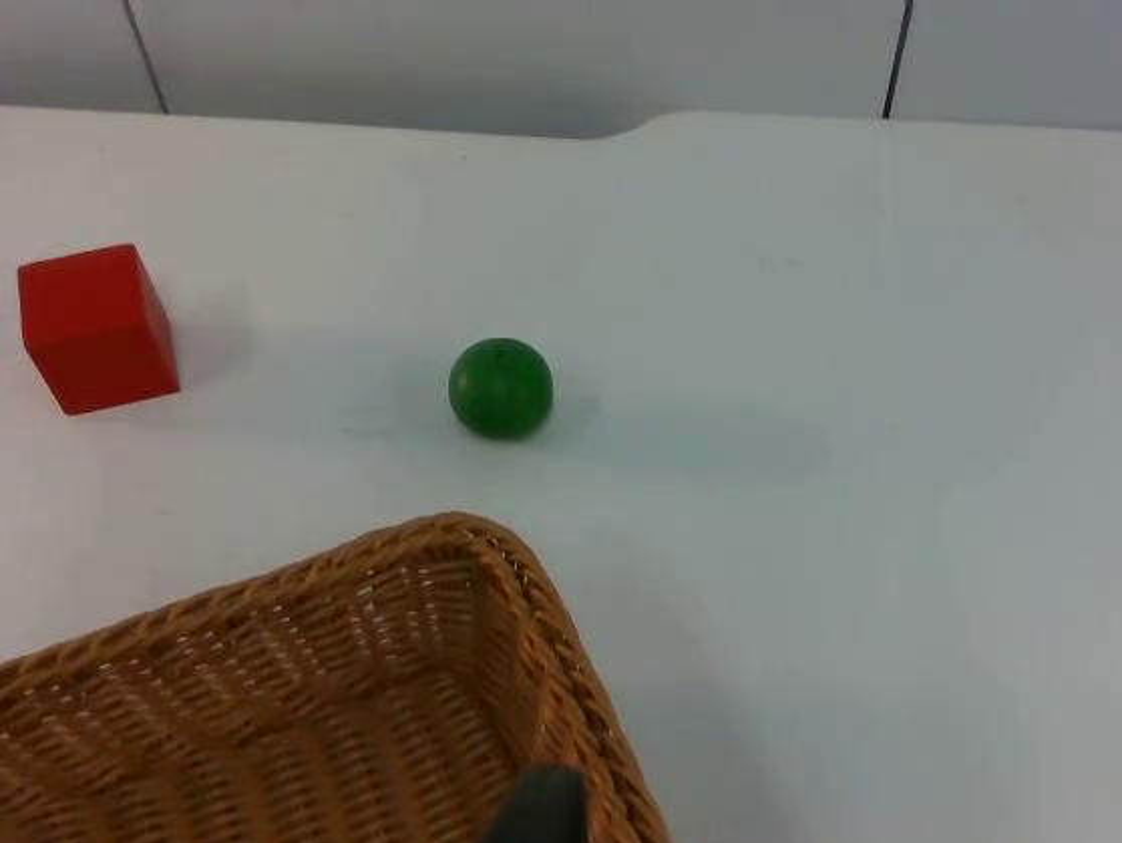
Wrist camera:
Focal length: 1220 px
Query: After rotating the picture half a turn, is the green ball at 503,383 on the left or right of the red cube at 95,326?
A. left B. right
Result: A
Query: If a pointer landed on the red cube at 95,326 when it was meant for the green ball at 503,383, which direction would correct it, left or right?
A. right B. left
Result: A
